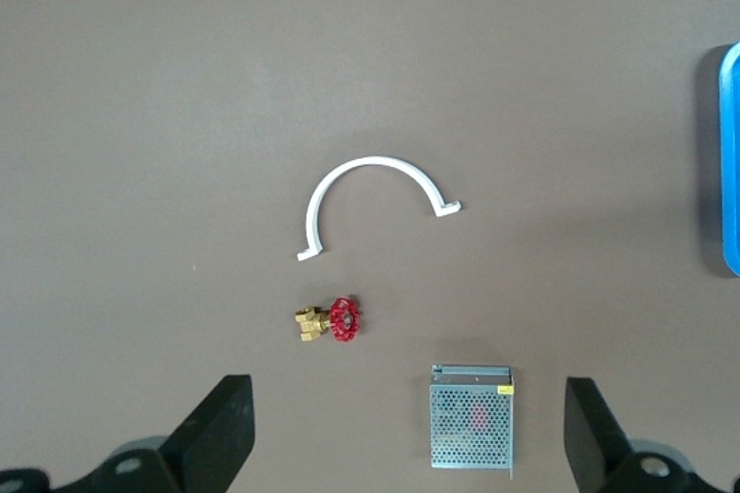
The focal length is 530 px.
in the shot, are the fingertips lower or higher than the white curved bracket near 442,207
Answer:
lower
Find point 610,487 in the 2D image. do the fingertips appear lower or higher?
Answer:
higher
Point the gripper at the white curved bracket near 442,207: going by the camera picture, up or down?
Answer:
up
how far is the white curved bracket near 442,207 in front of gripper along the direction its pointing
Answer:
about 446 mm
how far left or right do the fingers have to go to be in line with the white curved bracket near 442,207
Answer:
10 mm to the right
